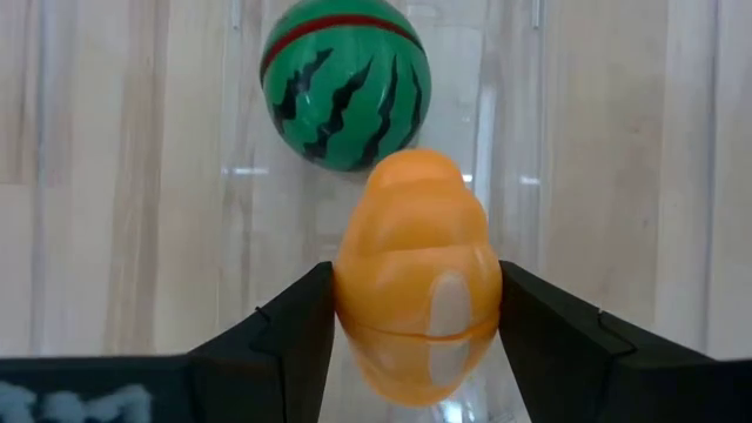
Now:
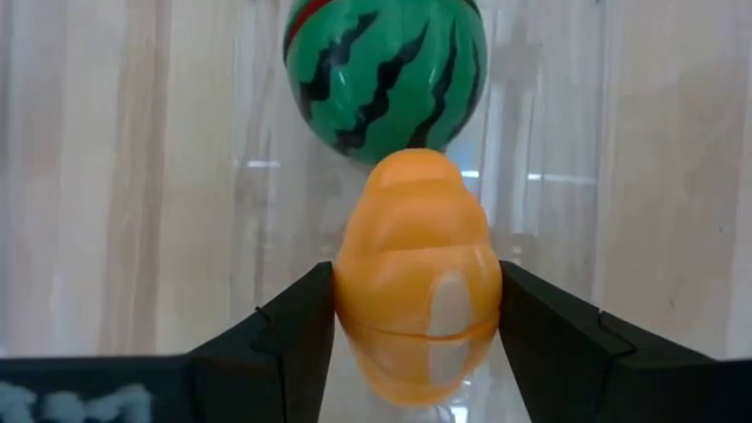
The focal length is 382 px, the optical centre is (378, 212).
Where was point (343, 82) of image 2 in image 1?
[309, 103]
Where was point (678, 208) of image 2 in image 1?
[609, 206]
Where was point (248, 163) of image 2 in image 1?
[235, 170]
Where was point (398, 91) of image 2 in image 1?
[351, 111]
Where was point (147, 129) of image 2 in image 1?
[146, 141]
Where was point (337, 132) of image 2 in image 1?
[305, 144]
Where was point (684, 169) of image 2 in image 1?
[614, 173]
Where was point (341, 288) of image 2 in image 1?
on the gripper
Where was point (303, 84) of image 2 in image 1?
[275, 105]
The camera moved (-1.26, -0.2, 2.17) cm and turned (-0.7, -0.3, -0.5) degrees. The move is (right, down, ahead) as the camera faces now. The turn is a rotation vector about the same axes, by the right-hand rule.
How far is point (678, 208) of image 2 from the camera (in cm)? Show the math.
In image 1: (609, 206)
Lens distortion: small
With the camera's turn undone = (609, 206) rotated by (0.7, 0.3, 0.5) degrees = (612, 203)
Shift in x = 612 - 678 = -66 px
Pixels from centre = 612 - 378 = 234 px
Depth = (focal length × move right - pixels from centre × move ahead) / shift = (382 × (-1.26) - 234 × 2.17) / (-66) = (-481.32 - 507.78) / (-66) = -989.1 / (-66) = 15.0 cm
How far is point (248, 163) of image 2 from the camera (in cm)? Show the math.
In image 1: (235, 170)
Lens distortion: small
With the camera's turn undone = (235, 170) rotated by (0.7, 0.3, 0.5) degrees = (237, 164)
Shift in x = 237 - 248 = -11 px
Pixels from centre = 237 - 378 = -141 px
Depth = (focal length × move right - pixels from centre × move ahead) / shift = (382 × (-1.26) - (-141) × 2.17) / (-11) = (-481.32 - (-305.97)) / (-11) = -175.35 / (-11) = 15.9 cm
